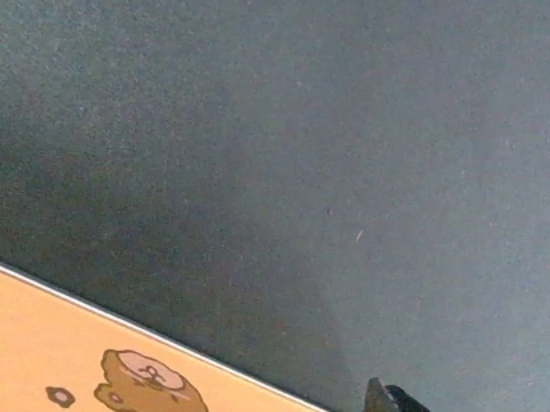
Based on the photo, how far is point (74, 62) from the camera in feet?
0.312

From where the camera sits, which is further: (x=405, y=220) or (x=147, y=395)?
(x=405, y=220)

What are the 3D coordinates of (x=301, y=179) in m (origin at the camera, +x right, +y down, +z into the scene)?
(0.006, -0.006, 0.120)

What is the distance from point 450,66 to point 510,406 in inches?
4.52

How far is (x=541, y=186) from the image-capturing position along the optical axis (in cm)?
15.1

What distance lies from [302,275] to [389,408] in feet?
0.168

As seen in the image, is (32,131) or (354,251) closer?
(32,131)

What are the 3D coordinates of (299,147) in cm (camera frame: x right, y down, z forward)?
(0.5, -1.3, 11.8)

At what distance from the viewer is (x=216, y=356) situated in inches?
4.90

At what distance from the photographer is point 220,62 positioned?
4.18 inches

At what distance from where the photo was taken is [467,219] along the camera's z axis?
14.4 cm

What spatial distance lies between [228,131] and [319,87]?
0.074 ft

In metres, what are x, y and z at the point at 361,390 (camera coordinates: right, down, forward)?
(0.024, 0.051, 0.146)

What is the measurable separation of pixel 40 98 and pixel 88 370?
5.0 cm

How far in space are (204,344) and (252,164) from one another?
4.4 centimetres

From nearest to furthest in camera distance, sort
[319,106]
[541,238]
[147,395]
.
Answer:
[147,395] → [319,106] → [541,238]

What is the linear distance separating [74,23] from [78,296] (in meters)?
0.054

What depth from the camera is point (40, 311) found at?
87 millimetres

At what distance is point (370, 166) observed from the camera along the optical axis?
127 millimetres

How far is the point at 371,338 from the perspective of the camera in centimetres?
14.2

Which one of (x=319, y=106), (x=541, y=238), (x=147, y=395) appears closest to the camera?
(x=147, y=395)

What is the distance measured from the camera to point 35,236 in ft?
0.331

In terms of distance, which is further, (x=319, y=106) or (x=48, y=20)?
(x=319, y=106)
